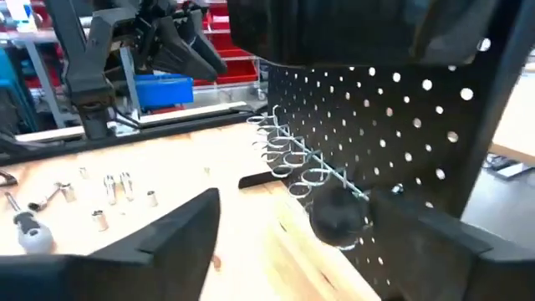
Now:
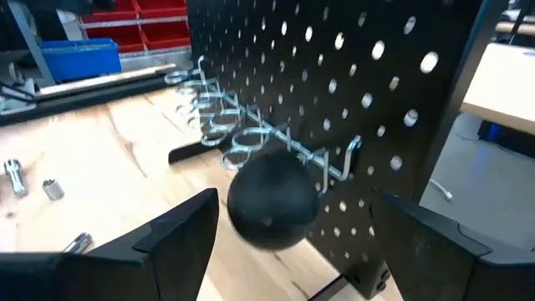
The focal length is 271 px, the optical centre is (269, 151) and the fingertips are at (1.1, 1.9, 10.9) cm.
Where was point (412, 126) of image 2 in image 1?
[443, 180]
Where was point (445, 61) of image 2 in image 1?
[466, 135]
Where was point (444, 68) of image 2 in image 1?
[465, 139]
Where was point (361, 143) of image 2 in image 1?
[403, 189]
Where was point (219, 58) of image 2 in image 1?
[291, 107]
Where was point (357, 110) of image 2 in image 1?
[400, 164]
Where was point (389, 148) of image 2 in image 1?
[425, 195]
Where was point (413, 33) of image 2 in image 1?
[443, 114]
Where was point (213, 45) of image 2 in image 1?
[287, 97]
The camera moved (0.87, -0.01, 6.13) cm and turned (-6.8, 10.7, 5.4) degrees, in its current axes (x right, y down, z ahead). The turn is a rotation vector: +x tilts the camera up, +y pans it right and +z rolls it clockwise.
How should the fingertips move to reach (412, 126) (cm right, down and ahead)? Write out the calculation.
In image 1: (443, 180)
Lens distortion: small
With the camera's turn undone = (443, 180) rotated by (6.8, -10.7, -5.4) degrees = (379, 134)
Parallax in x = 379 - 412 = -33 px
Pixels from centre = 379 - 269 = 110 px
Depth = (focal length * move right - pixels from centre * move ahead) / parallax = (271 * 0.87 - 110 * 6.13) / (-33) = (235.77 - 674.3) / (-33) = -438.53 / (-33) = 13.3 cm
Right of the camera = (x - centre x) * depth / focal length = (412 - 269) * 13.3 / 271 = 7.0 cm
Down from the camera = (y - centre y) * depth / focal length = (126 - 151) * 13.3 / 271 = -1.2 cm
Offset = (right, down, depth) - fingertips = (7.0, -1.2, 13.3) - (1.1, 1.9, 10.9) = (5.9, -3.1, 2.4) cm
If I closed now, would that point be between the fingertips? no
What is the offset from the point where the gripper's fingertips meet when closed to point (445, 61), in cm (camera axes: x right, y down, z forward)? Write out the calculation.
In image 1: (466, 135)
Lens distortion: small
With the camera's turn undone = (466, 135) rotated by (6.8, -10.7, -5.4) degrees = (396, 91)
Parallax in x = 396 - 445 = -49 px
Pixels from centre = 396 - 269 = 127 px
Depth = (focal length * move right - pixels from centre * move ahead) / parallax = (271 * 0.87 - 127 * 6.13) / (-49) = (235.77 - 778.51) / (-49) = -542.74 / (-49) = 11.1 cm
Right of the camera = (x - centre x) * depth / focal length = (445 - 269) * 11.1 / 271 = 7.2 cm
Down from the camera = (y - centre y) * depth / focal length = (61 - 151) * 11.1 / 271 = -3.7 cm
Offset = (right, down, depth) - fingertips = (7.2, -3.7, 11.1) - (1.1, 1.9, 10.9) = (6.1, -5.6, 0.2) cm
If I closed now, would that point be between the fingertips? no
